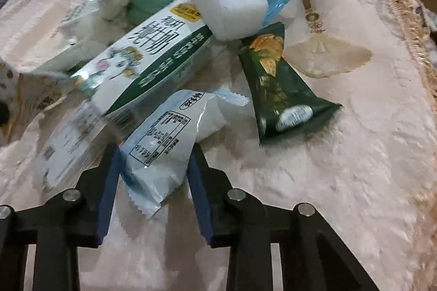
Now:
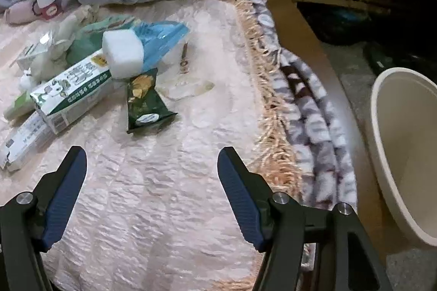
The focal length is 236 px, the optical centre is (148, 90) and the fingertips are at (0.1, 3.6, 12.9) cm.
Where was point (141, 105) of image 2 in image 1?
[275, 88]
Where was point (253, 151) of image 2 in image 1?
out of view
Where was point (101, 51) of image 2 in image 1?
out of view
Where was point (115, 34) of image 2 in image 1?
out of view
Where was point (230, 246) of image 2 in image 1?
out of view
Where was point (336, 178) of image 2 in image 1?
out of view
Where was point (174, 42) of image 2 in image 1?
out of view
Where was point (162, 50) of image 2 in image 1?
out of view
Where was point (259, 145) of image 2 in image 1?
out of view
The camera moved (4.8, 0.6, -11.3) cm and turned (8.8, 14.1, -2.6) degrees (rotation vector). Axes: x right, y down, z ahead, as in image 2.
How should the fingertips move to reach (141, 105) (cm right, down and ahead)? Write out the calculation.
Same point in image 1: (275, 88)
Lens distortion: too large to triangulate
Depth by eye ≈ 24.3 cm
Right of the camera = (x - centre x) * depth / focal length = (141 - 148) * 24.3 / 236 = -0.7 cm
Down from the camera = (y - centre y) * depth / focal length = (105 - 90) * 24.3 / 236 = 1.5 cm
Offset = (right, down, depth) - fingertips = (-0.7, 1.5, 24.3) - (0.1, 3.6, 12.9) = (-0.8, -2.1, 11.4) cm
If I closed now, would that point be between the fingertips? no
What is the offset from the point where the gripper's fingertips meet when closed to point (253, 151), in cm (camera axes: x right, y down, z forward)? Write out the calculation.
Same point in image 1: out of view, so can't triangulate
Depth by eye ≈ 18.2 cm
Right of the camera ≈ 8.9 cm
Down from the camera ≈ 5.2 cm
Offset = (right, down, depth) - fingertips = (8.9, 5.2, 18.2) - (0.1, 3.6, 12.9) = (8.8, 1.6, 5.3) cm
If I closed now, would that point be between the fingertips? no
